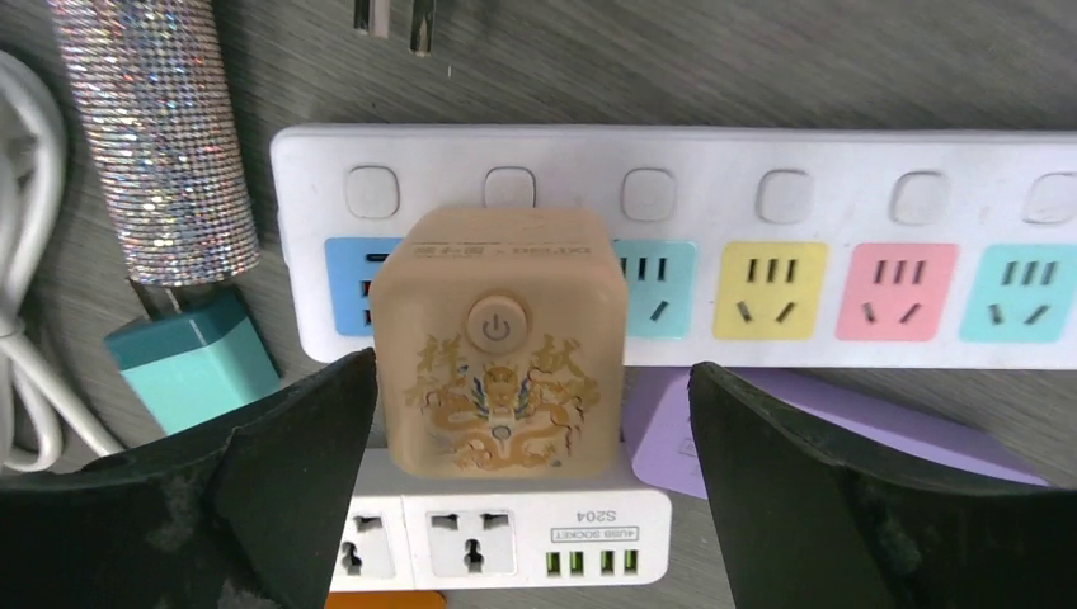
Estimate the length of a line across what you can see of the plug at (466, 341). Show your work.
True size ≈ 5.5 cm
Endpoints: (374, 341), (624, 341)
Apparent size = 624 - 374 = 250 px
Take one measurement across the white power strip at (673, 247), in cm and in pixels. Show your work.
True size ≈ 7.7 cm
Endpoints: (673, 365), (675, 129)
Apparent size = √((675 - 673)² + (365 - 129)²) = 236 px
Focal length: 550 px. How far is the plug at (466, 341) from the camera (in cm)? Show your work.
Distance = focal length · true size / apparent size = 550 · 5.5 / 250 = 12.1 cm
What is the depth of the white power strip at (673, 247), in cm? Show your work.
Distance = focal length · true size / apparent size = 550 · 7.7 / 236 = 17.9 cm
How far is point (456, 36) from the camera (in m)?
0.178
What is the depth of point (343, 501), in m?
0.127
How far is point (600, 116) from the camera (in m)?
0.187
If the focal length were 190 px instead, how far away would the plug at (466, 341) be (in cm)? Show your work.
Distance = focal length · true size / apparent size = 190 · 5.5 / 250 = 4.2 cm
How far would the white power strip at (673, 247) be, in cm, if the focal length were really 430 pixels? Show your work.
Distance = focal length · true size / apparent size = 430 · 7.7 / 236 = 14.0 cm
